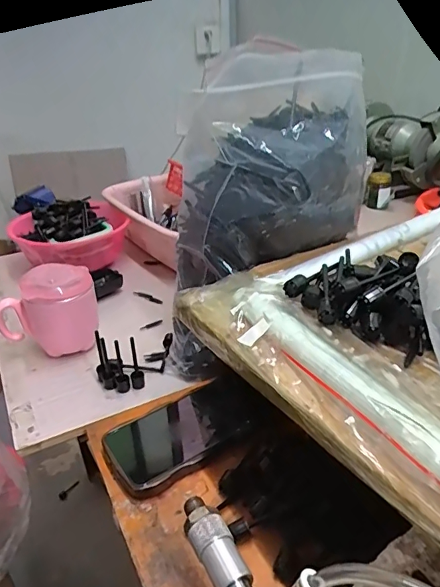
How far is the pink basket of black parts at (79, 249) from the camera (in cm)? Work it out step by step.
Edge pixels: (13, 242), (129, 220)
Physical span ≈ 19.5 cm
Span in pixels = √((129 − 13)² + (242 − 220)²) = 118 px
Focal length ≈ 460 px
Distance from the camera = focal length × physical span / span in pixels = 460 × 19.5 / 118 = 76.0 cm
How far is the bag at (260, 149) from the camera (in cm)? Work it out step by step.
Edge pixels: (257, 40), (257, 265)
Physical span ≈ 22.9 cm
Span in pixels = 265 − 40 = 225 px
Distance from the camera = focal length × physical span / span in pixels = 460 × 22.9 / 225 = 46.8 cm
